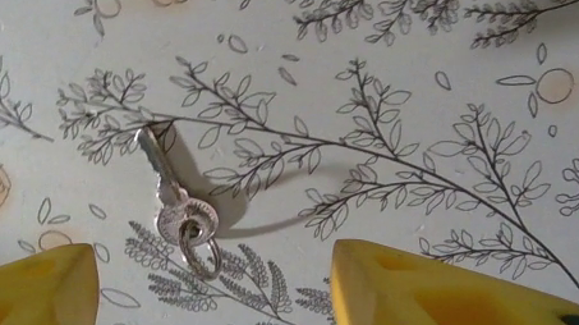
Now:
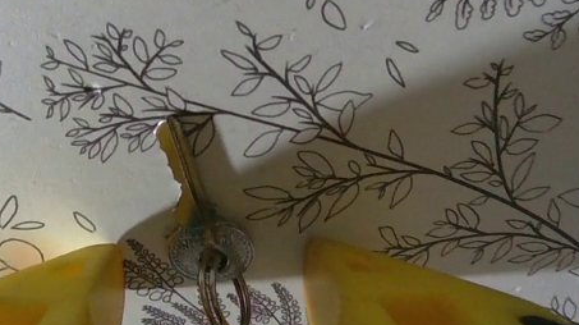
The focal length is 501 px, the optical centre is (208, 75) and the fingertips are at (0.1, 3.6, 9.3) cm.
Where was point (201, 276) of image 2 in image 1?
[182, 243]
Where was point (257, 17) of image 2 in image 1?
[189, 52]
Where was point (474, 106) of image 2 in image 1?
[347, 92]
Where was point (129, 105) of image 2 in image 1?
[117, 122]
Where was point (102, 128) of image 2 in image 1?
[101, 140]
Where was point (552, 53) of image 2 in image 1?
[388, 48]
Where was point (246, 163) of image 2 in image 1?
[201, 152]
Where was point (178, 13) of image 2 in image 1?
[138, 56]
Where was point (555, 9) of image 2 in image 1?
[381, 20]
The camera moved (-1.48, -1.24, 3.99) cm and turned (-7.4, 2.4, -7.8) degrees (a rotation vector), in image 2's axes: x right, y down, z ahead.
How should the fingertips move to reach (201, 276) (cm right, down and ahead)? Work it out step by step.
In image 1: (182, 243)
Lens distortion: small
Corrected for the turn = (182, 243) rotated by (7.4, -2.4, 7.8) degrees = (145, 168)
Disparity in y = 168 − 276 = -108 px
Pixels from centre = 168 − 75 = 93 px
Depth = (focal length × move down − pixels from centre × move ahead) / disparity = (501 × (-1.24) − 93 × 3.99) / (-108) = (-621.24 − 371.07) / (-108) = -992.31 / (-108) = 9.2 cm
Right of the camera = (x − centre x) × depth / focal length = (201 − 208) × 9.2 / 501 = -0.1 cm
Down from the camera = (y − centre y) × depth / focal length = (276 − 75) × 9.2 / 501 = 3.7 cm
From the fingertips = (right, down, depth) − fingertips = (-0.1, 3.7, 9.2) − (0.1, 3.6, 9.3) = (-0.2, 0.1, -0.1) cm
Between the fingers? yes
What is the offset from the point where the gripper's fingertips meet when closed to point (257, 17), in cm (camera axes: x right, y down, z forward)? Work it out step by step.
In image 1: (189, 52)
Lens distortion: small
Corrected for the turn = (189, 52) rotated by (7.4, -2.4, 7.8) degrees = (175, -17)
Disparity in x = 175 − 257 = -82 px
Pixels from centre = 175 − 208 = -33 px
Depth = (focal length × move right − pixels from centre × move ahead) / disparity = (501 × (-1.48) − (-33) × 3.99) / (-82) = (-741.48 − (-131.67)) / (-82) = -609.81 / (-82) = 7.4 cm
Right of the camera = (x − centre x) × depth / focal length = (257 − 208) × 7.4 / 501 = 0.7 cm
Down from the camera = (y − centre y) × depth / focal length = (17 − 75) × 7.4 / 501 = -0.9 cm
From the fingertips = (right, down, depth) − fingertips = (0.7, -0.9, 7.4) − (0.1, 3.6, 9.3) = (0.6, -4.5, -1.9) cm
Between the fingers? no
